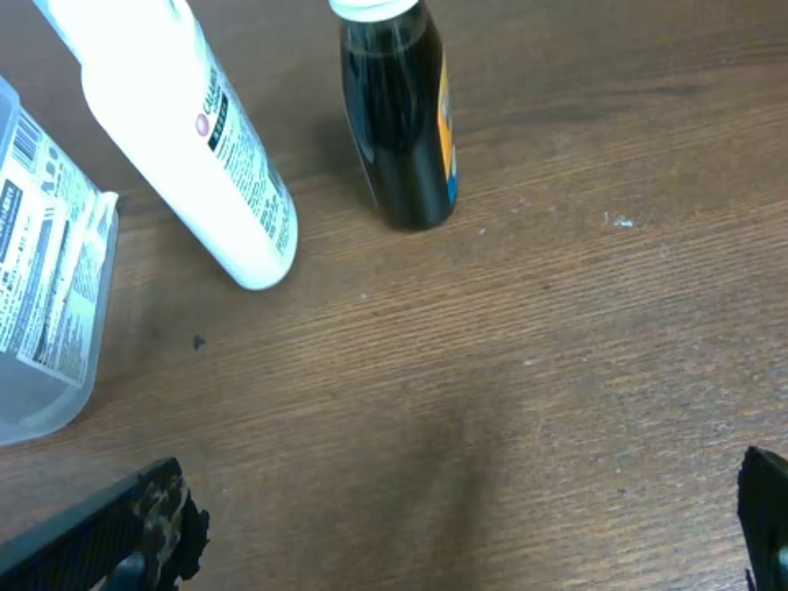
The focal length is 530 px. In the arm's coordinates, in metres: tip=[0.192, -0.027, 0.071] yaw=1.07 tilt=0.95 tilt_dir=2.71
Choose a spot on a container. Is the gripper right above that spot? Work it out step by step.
Container: at (168, 109)
Spot straight below the gripper: (471, 537)
Offset right in the image: about -0.075 m
Offset up in the image: about 0.100 m
Image right, in the arm's axes = (cos(yaw), sin(yaw)) = (cos(1.07), sin(1.07)) = (0.480, 0.877)
Image up, in the arm's axes = (-sin(yaw), cos(yaw)) = (-0.877, 0.480)
Move = offset right * image right + offset up * image up = -0.075 * (0.480, 0.877) + 0.100 * (-0.877, 0.480) = (-0.124, -0.018) m
New position = tip + move = (0.192, -0.027) + (-0.124, -0.018) = (0.068, -0.045) m
Distance to move = sqrt((-0.124)^2 + (-0.018)^2) = 0.125 m
Lined up (within 0.02 m)? 0.125 >= 0.02, so no
